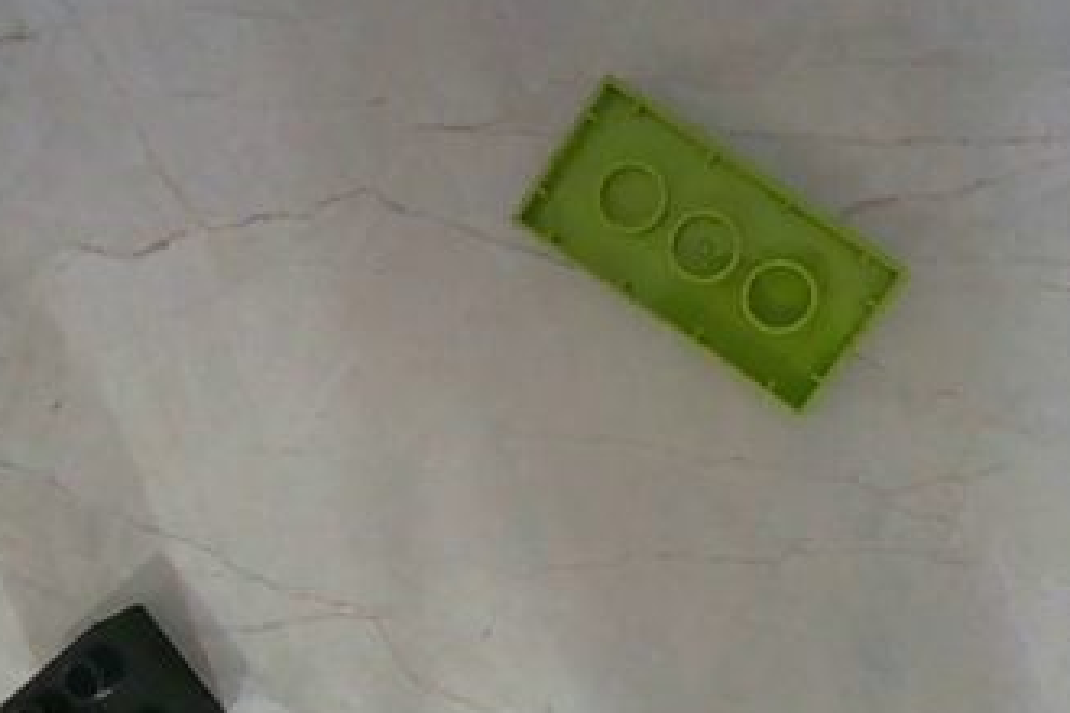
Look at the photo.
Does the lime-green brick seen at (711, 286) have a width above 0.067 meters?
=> No.
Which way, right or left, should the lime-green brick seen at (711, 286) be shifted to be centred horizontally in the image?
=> left
